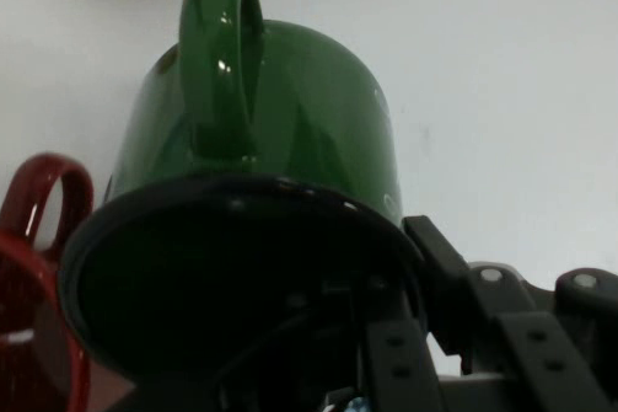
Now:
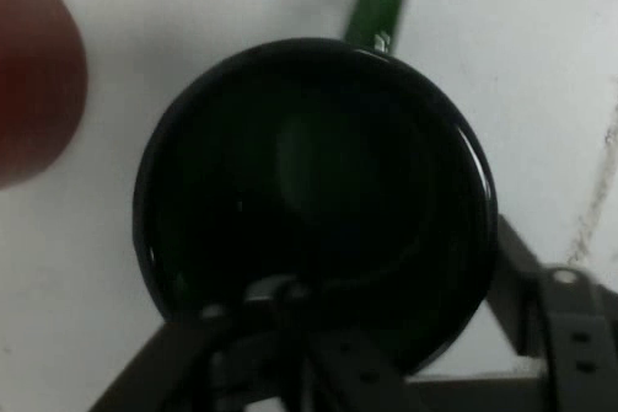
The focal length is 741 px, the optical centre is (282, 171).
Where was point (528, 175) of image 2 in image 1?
out of view
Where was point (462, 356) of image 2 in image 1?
out of view
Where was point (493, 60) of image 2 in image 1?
hidden
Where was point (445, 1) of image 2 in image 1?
hidden
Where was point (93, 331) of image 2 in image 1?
out of view
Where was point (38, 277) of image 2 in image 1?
out of view
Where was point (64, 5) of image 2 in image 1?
hidden
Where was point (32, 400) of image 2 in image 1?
out of view
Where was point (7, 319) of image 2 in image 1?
out of view
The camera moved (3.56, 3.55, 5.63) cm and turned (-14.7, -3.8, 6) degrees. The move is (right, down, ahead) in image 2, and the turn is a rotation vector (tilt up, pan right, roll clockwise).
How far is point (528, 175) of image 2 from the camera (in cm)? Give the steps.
In image 1: out of view, so can't triangulate
Depth ≈ 24.6 cm
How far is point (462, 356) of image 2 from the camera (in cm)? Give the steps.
In image 1: out of view, so can't triangulate
Depth ≈ 26.0 cm
